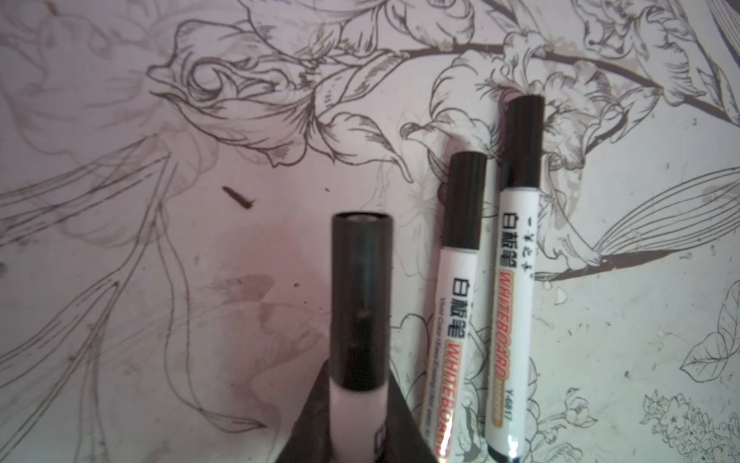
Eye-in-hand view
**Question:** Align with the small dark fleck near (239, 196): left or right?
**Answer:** left

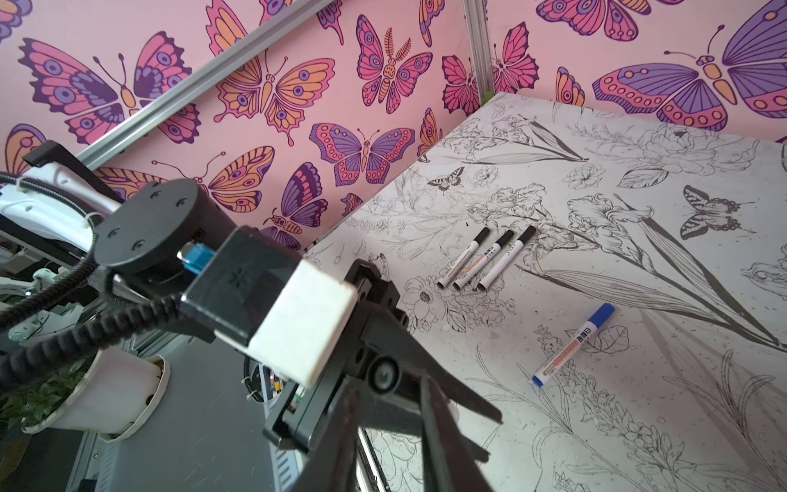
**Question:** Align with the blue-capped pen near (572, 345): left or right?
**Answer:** right

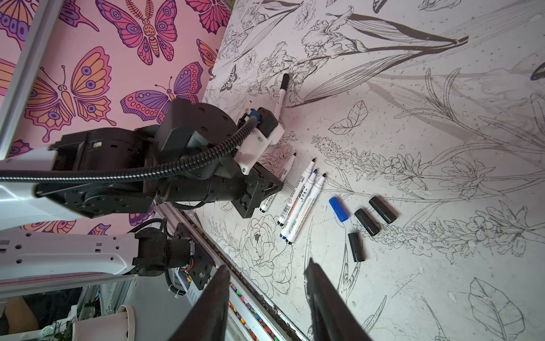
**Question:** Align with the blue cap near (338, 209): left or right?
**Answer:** right

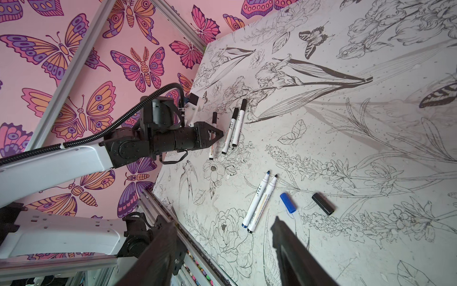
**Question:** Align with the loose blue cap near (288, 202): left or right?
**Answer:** right

